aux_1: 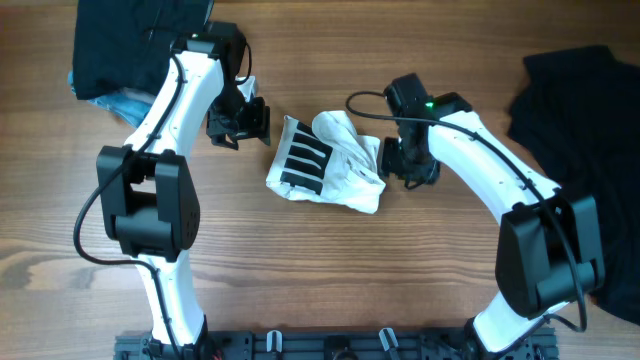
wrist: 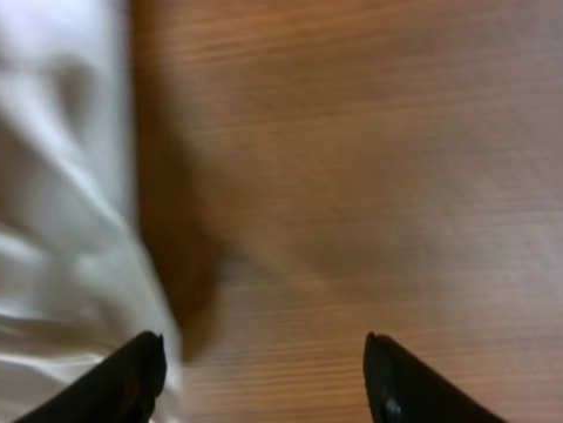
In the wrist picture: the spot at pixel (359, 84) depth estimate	0.123 meters.
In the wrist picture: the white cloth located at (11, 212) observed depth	0.143 meters.
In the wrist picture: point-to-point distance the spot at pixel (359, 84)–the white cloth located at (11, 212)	0.138 meters.
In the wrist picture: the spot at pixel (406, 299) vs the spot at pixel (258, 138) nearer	The spot at pixel (258, 138).
